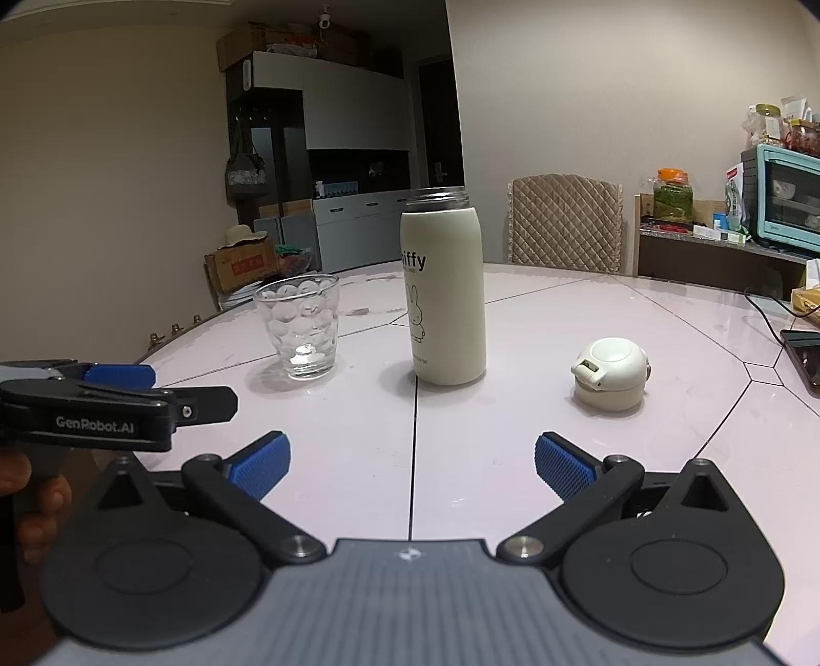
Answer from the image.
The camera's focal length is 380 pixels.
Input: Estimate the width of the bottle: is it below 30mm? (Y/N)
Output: N
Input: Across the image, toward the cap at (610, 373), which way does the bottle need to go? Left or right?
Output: right
